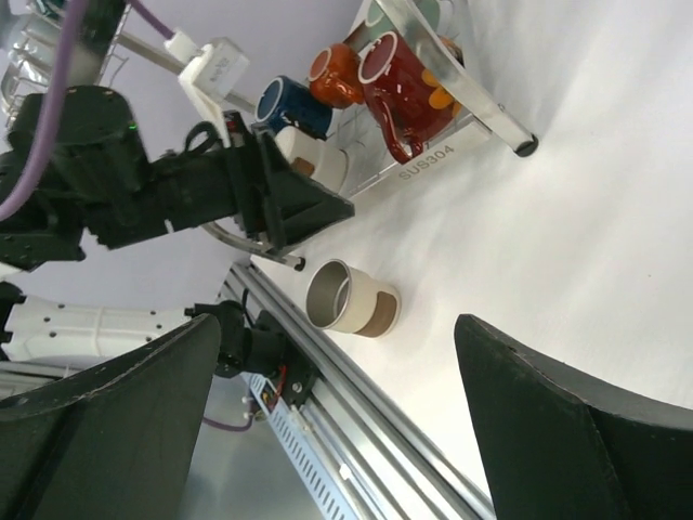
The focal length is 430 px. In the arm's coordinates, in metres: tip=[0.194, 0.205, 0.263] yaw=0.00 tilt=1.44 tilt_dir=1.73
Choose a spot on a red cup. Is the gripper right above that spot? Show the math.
Red cup: at (403, 103)
Where the gripper would land: (609, 406)
Offset right in the image ≈ -0.073 m
Offset up in the image ≈ 0.281 m
Image right, in the arm's axes = (cos(yaw), sin(yaw)) = (cos(0.00), sin(0.00)) = (1.000, 0.000)
Image up, in the arm's axes = (-sin(yaw), cos(yaw)) = (0.000, 1.000)
Move = offset right × image right + offset up × image up = -0.073 × (1.000, 0.000) + 0.281 × (0.000, 1.000) = (-0.073, 0.281) m
New position = tip + move = (0.194, 0.205) + (-0.073, 0.281) = (0.121, 0.486) m
Distance to move = √((-0.073)² + 0.281²) = 0.290 m
Lined up (within 0.02 m)? 0.290 ≥ 0.02, so no
